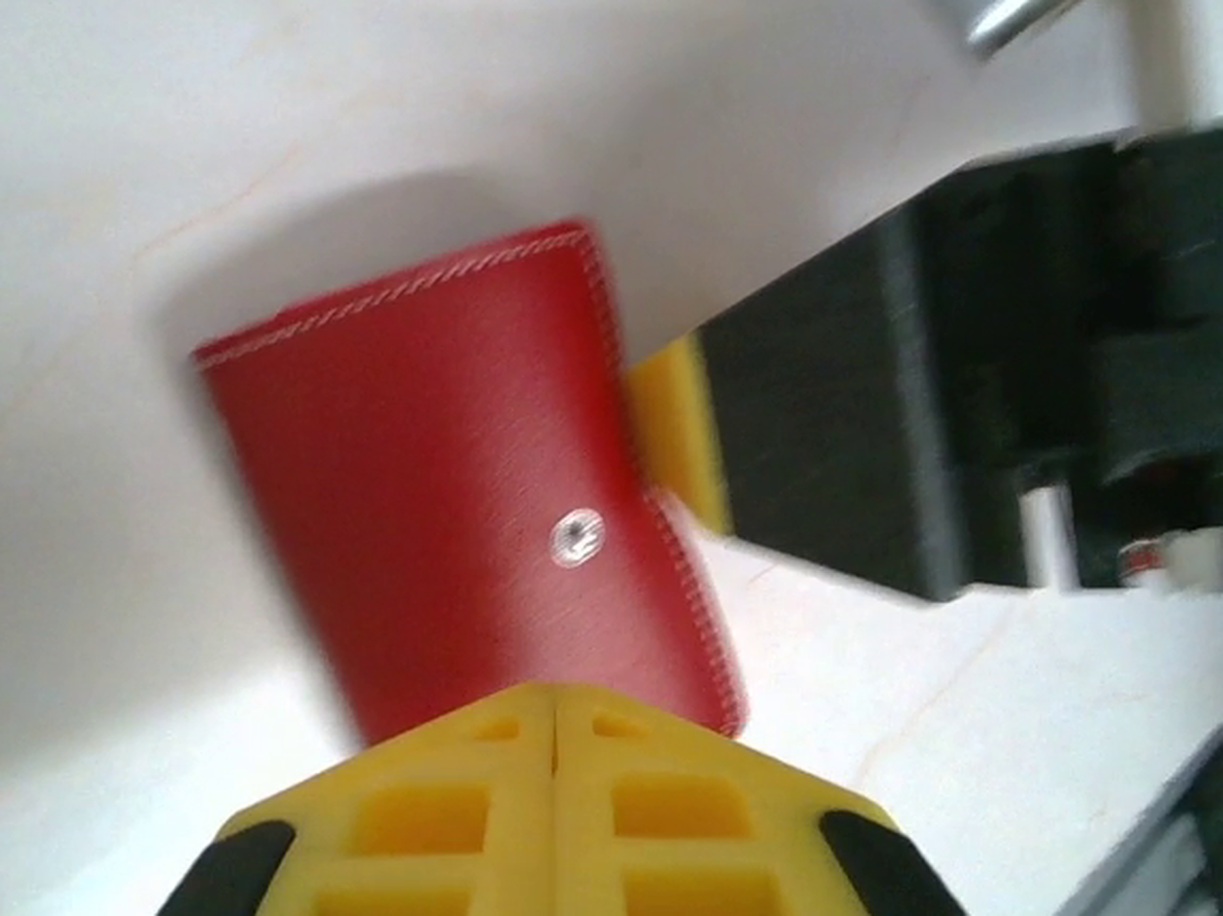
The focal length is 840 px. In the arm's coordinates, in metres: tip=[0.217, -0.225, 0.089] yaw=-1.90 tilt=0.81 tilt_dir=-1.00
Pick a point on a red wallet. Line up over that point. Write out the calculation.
Red wallet: pixel (471, 533)
Going straight down, the gripper lands at: (369, 666)
Gap right in the picture ≈ 0.008 m
Gap up in the picture ≈ 0.022 m
Picture right, in the arm's axes = (cos(yaw), sin(yaw)) = (cos(-1.90), sin(-1.90)) = (-0.323, -0.946)
Picture up, in the arm's axes = (-sin(yaw), cos(yaw)) = (0.946, -0.323)
Move = gap right × picture right + gap up × picture up = 0.008 × (-0.323, -0.946) + 0.022 × (0.946, -0.323) = (0.018, -0.015) m
New position = tip + move = (0.217, -0.225) + (0.018, -0.015) = (0.235, -0.240) m
Distance to move = √(0.018² + (-0.015)²) = 0.023 m
Lined up before moving (within 0.02 m)? 0.023 ≥ 0.02, so no
